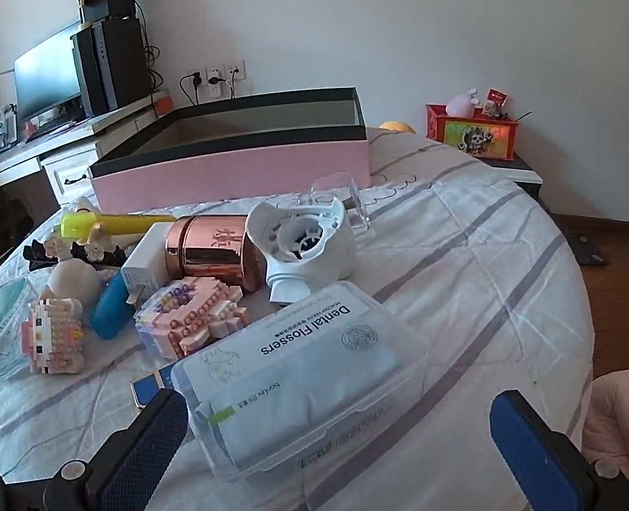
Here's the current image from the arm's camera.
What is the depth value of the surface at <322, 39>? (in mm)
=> Roughly 1253 mm.
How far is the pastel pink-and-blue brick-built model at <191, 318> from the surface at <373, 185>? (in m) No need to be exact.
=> About 0.21 m, straight-line.
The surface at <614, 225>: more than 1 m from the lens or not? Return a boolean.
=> True
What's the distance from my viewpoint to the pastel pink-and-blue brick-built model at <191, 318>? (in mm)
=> That's 166 mm.
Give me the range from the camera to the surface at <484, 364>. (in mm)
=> About 150 mm from the camera.
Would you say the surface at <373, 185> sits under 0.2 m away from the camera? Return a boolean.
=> False
